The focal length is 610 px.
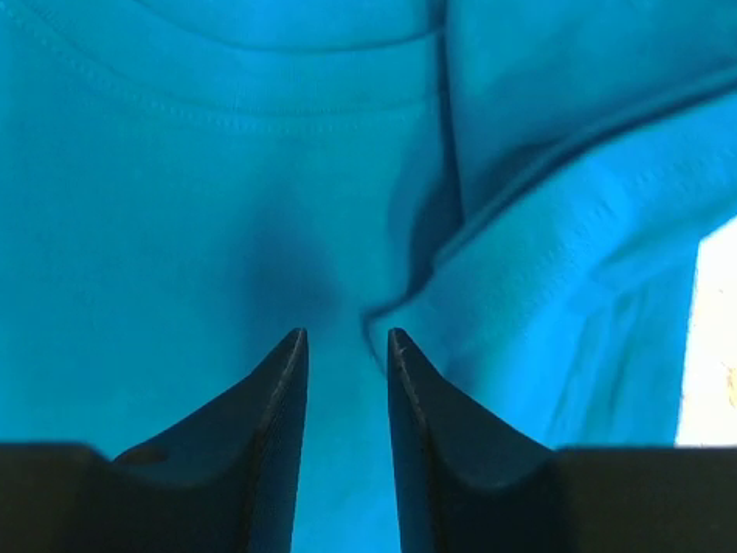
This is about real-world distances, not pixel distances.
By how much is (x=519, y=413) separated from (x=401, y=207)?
0.065 metres

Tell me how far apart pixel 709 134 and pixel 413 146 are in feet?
0.233

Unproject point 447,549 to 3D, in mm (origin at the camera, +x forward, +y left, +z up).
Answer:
(58, -7, -26)

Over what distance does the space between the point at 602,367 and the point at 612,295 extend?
31 millimetres

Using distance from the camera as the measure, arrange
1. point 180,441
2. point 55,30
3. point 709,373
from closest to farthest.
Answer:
point 180,441 < point 55,30 < point 709,373

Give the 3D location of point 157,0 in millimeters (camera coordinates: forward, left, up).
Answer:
(145, 51, 67)

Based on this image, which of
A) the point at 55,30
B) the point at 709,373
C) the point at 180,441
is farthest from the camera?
the point at 709,373

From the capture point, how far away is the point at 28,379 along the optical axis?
0.151 meters

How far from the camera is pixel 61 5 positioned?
0.452 feet

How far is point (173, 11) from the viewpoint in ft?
0.480

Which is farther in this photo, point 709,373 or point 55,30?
point 709,373

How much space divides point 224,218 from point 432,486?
0.349 ft

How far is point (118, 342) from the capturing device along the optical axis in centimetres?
15.6

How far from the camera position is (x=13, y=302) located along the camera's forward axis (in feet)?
0.483

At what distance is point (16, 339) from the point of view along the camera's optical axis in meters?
0.149

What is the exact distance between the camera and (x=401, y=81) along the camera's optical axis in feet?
0.534

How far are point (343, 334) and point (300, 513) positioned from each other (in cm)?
5.4

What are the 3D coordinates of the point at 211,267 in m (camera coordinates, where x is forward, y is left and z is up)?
(0.159, 0.041, 0.002)

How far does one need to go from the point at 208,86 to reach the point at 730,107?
0.392 feet

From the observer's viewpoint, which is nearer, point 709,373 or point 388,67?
point 388,67

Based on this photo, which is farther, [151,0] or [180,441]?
[151,0]

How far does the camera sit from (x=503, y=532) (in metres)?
0.048

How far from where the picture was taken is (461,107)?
0.525ft
